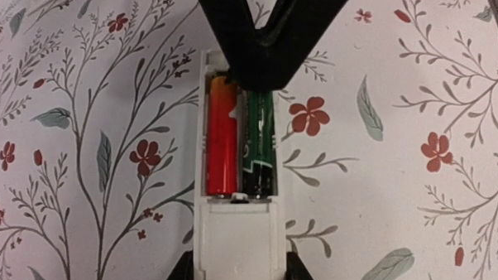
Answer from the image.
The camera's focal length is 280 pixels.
fingers -> the red battery: lateral, vertical, depth in centimeters? Count right and down and forward as positive.
(-0.6, -3.9, 1.8)

